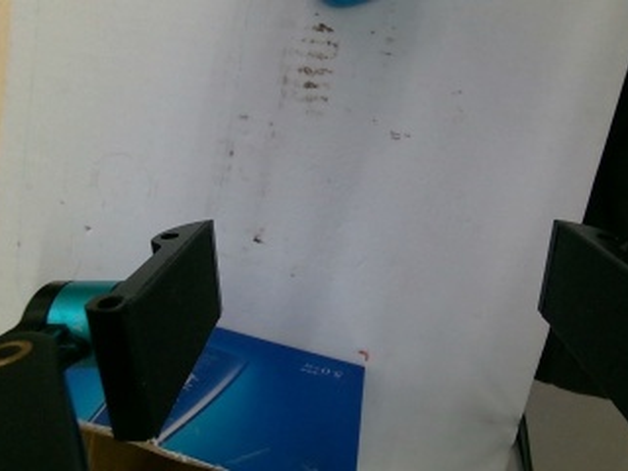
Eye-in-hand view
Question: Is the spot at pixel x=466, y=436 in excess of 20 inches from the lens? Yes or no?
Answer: no

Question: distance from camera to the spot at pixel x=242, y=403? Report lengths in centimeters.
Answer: 29 centimeters

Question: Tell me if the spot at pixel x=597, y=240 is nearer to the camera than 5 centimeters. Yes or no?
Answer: no

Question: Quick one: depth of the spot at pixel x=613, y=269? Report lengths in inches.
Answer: 3 inches

